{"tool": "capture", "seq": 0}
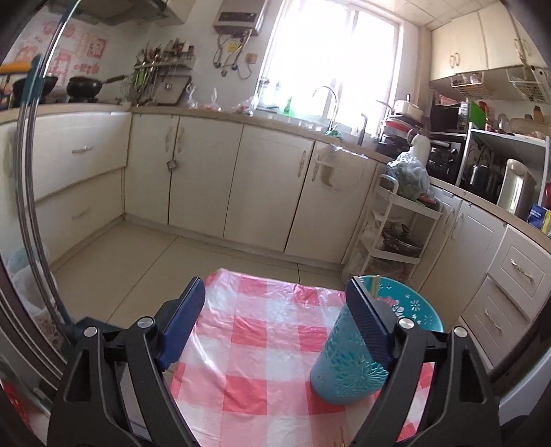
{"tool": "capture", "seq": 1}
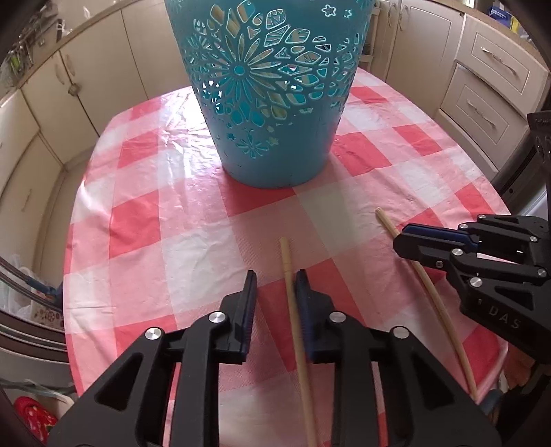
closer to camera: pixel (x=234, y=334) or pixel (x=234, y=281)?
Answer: pixel (x=234, y=334)
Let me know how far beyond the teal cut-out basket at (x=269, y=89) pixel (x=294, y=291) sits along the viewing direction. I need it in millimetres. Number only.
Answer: 33
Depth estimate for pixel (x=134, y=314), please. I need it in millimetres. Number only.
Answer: 114
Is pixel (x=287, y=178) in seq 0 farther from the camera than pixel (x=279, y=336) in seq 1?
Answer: yes
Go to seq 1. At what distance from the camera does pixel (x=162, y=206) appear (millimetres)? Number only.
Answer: 161
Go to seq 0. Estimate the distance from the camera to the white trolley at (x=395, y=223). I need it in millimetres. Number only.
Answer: 1077
